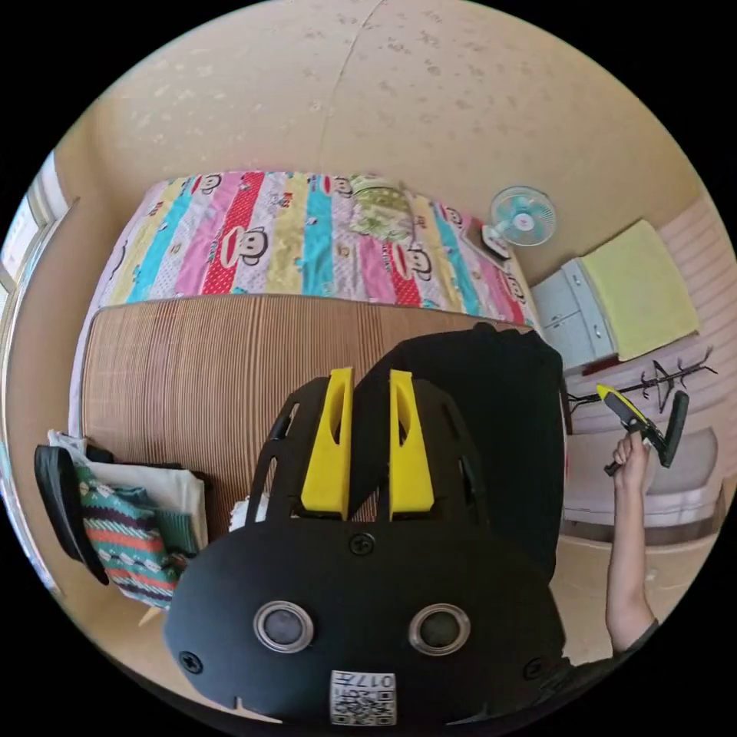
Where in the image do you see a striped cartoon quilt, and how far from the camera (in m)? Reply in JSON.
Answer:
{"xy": [254, 238], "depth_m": 0.628}

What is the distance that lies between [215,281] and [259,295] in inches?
6.92

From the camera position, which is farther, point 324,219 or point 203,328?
point 324,219

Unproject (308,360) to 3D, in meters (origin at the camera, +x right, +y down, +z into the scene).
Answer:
(-0.186, -0.039, 0.594)

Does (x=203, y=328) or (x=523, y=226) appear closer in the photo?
(x=203, y=328)

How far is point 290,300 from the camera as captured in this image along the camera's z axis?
617 mm

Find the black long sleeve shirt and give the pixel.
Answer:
(499, 414)

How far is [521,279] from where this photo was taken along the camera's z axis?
109.6 centimetres

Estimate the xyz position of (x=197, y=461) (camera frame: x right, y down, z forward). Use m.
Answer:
(-0.461, 0.226, 0.426)

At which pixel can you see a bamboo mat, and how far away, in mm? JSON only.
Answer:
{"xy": [191, 360], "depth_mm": 480}

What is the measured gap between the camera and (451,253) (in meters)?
0.944

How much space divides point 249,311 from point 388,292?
1.562ft

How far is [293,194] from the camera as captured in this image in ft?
2.420

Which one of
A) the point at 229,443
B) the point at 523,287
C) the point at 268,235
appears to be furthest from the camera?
the point at 523,287

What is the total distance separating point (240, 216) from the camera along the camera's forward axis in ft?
2.070

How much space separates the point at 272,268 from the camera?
0.624m

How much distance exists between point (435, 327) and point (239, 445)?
741mm

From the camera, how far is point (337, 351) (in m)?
0.630

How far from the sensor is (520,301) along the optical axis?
1021 mm

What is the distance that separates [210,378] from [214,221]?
0.659 metres
